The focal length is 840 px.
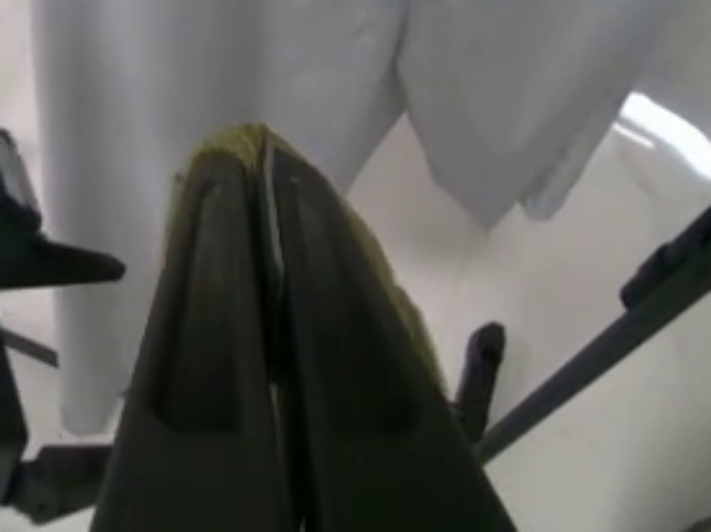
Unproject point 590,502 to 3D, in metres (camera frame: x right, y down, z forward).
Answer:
(0.266, 0.275, 1.078)

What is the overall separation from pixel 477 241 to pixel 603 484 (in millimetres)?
343

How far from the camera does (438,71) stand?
21.51 inches

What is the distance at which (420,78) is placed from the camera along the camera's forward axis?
54.5 centimetres

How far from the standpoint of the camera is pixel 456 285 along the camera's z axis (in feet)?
3.86

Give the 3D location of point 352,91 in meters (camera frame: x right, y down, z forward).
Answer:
(-0.003, -0.108, 0.520)

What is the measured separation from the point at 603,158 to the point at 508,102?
779 mm

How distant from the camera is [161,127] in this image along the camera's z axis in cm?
44.1

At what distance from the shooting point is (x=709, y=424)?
1162mm

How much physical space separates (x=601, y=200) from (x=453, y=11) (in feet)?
2.80

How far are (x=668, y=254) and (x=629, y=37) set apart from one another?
0.495ft

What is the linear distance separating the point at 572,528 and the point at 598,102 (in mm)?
581

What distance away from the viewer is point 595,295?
121.6cm

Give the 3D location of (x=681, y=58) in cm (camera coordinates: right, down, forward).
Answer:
(44.1, -29.1, 124.6)

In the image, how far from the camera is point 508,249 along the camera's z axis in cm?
122.5

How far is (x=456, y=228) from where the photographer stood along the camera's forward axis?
1225 millimetres

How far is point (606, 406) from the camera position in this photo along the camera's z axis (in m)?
1.14
